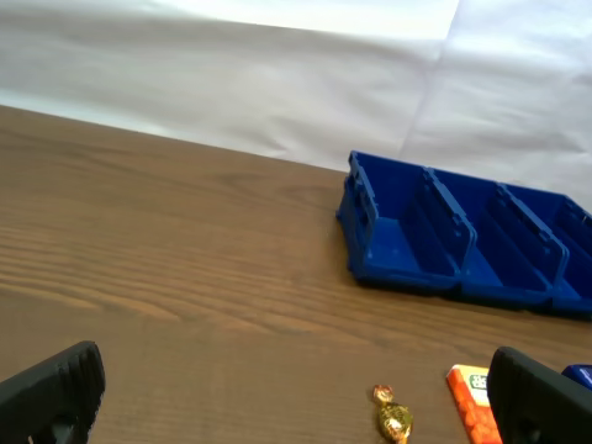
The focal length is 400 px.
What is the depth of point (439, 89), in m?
0.547
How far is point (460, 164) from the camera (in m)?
0.611
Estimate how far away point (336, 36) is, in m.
0.507
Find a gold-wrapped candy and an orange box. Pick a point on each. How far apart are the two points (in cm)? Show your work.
Gold-wrapped candy: pixel (396, 419), depth ≈ 26.7 cm
Orange box: pixel (466, 378), depth ≈ 30.3 cm
Difference in the image plane ≈ 6.5 cm
Depth difference = 30.3 - 26.7 = 3.6 cm
Total distance = √(difference in the image plane² + depth difference²) = √(6.5² + 3.6²) = 7.4 cm
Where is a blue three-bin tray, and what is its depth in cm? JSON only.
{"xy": [495, 241], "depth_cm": 46.8}
